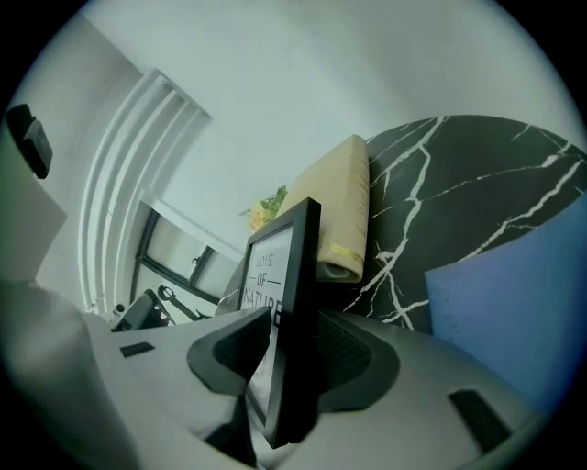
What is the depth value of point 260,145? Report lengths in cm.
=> 93.7 centimeters.
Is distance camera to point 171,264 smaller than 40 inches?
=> No.
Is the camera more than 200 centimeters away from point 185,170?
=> No.
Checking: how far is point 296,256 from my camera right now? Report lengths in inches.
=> 4.1 inches.
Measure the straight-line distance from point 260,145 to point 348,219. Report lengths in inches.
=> 44.0 inches.
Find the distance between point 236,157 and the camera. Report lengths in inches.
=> 44.3 inches.
